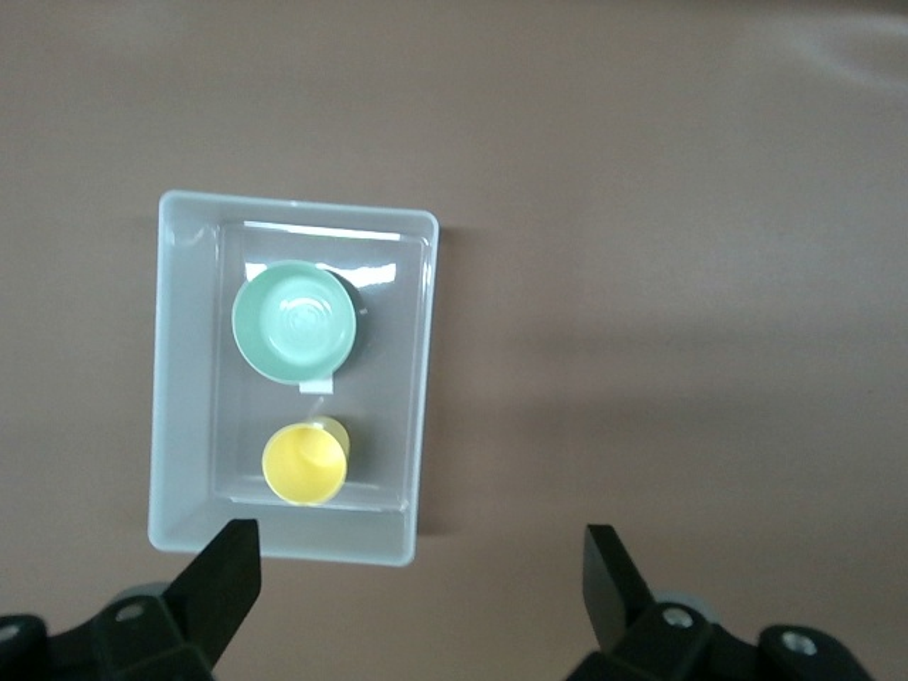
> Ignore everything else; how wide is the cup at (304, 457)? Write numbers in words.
Eight centimetres.
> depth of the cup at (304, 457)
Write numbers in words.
Fifty-five centimetres.
